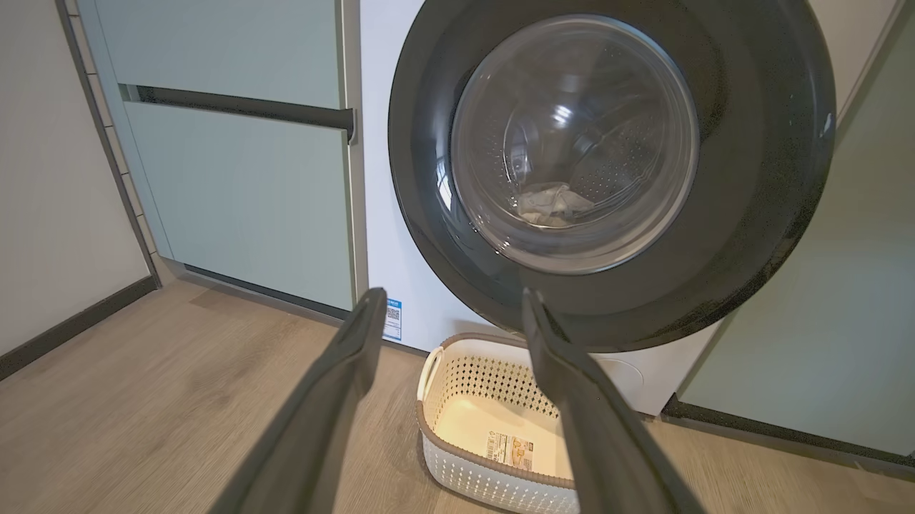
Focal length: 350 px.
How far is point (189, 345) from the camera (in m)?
0.791
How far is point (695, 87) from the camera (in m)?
0.299
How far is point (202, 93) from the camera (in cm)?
63.7
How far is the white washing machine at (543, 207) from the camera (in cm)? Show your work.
Real span: about 56.9 cm
Opposite edges: (365, 207), (814, 207)
Span in the image = 814 - 365 = 449 px
Distance from the camera = focal length * real span / span in the image = 350 * 56.9 / 449 = 44.4 cm
